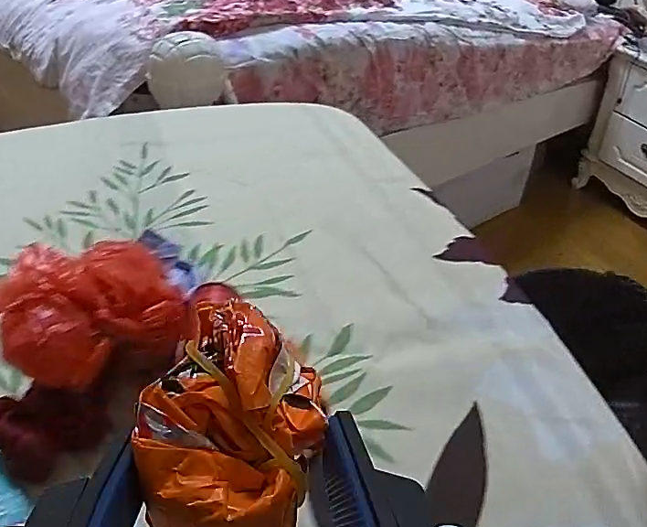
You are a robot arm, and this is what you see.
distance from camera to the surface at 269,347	11.7 cm
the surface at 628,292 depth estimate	45.0 cm
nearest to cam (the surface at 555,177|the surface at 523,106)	the surface at 523,106
